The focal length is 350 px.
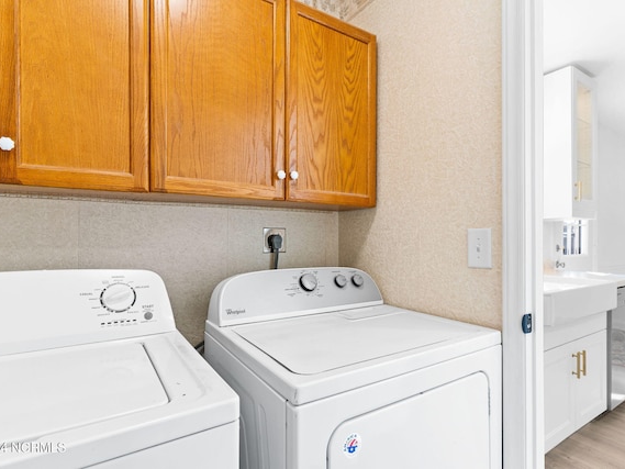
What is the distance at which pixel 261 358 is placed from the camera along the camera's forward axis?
34.1 inches

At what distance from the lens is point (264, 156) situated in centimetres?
128

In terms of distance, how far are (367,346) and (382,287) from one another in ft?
2.18

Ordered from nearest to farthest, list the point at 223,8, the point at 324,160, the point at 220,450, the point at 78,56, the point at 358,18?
the point at 220,450 → the point at 78,56 → the point at 223,8 → the point at 324,160 → the point at 358,18

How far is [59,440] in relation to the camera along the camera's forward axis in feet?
1.74

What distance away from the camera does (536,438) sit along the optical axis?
3.52 ft

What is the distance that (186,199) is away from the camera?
1352mm

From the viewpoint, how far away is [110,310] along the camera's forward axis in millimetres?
1075

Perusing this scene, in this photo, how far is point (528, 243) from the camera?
108 centimetres

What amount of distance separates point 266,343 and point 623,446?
2.46 meters

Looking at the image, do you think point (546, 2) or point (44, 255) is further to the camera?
point (546, 2)

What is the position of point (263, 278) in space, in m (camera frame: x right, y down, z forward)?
(-0.19, 0.17, 1.35)

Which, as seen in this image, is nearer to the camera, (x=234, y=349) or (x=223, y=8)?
(x=234, y=349)

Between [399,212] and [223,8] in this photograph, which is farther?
[399,212]

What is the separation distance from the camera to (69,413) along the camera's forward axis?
1.99ft

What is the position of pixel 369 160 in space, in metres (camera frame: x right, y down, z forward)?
(0.26, -0.33, 1.58)

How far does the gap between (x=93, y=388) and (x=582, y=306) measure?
2187mm

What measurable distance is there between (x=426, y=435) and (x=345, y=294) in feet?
2.22

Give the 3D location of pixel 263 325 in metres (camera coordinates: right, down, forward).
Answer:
(-0.17, 0.31, 1.22)

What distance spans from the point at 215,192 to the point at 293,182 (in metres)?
0.30

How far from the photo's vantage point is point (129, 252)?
4.41 feet

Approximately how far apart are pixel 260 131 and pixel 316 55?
1.39ft

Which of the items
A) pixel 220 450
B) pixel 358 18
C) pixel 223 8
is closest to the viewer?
pixel 220 450
